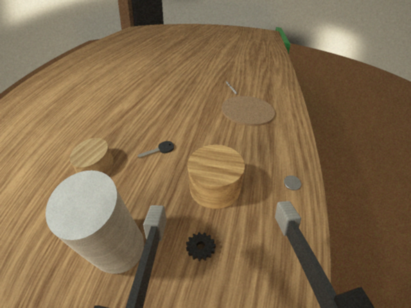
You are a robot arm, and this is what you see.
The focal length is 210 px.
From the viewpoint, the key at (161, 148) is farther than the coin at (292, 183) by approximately 42 millimetres.
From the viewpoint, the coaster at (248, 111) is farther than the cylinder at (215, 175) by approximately 149 millimetres.
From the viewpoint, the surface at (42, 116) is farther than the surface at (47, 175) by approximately 123 millimetres.
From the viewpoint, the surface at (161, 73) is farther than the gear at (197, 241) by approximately 304 millimetres.
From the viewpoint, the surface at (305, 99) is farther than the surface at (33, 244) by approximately 1742 millimetres.
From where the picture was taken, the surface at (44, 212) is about 199 millimetres away.
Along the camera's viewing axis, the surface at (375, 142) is 1436 millimetres out.
